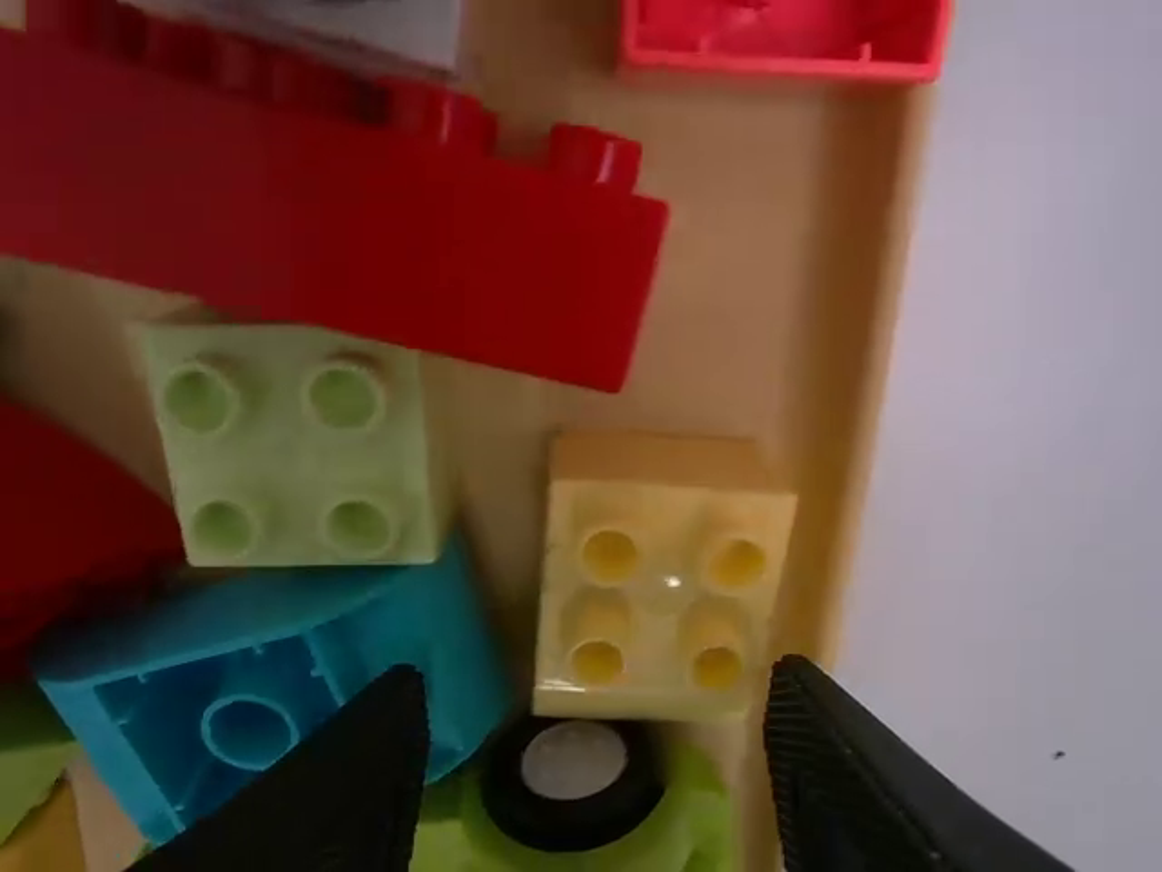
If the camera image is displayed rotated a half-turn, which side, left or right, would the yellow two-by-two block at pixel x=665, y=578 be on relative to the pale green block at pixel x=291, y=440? left
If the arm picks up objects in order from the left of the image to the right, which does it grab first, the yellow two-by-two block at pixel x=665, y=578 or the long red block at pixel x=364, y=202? the long red block
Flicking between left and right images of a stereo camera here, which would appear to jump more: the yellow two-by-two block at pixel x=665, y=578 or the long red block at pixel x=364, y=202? the long red block
